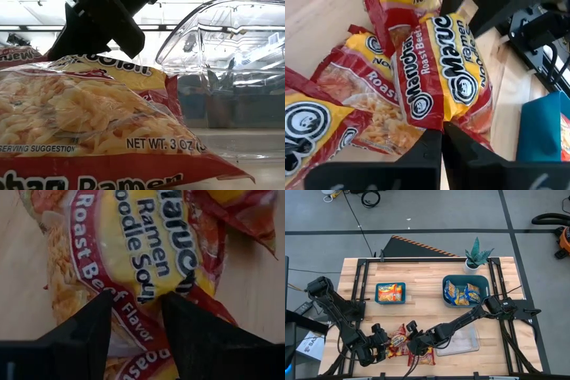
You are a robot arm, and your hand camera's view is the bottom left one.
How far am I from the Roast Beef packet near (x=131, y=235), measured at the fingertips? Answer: 3.5 cm
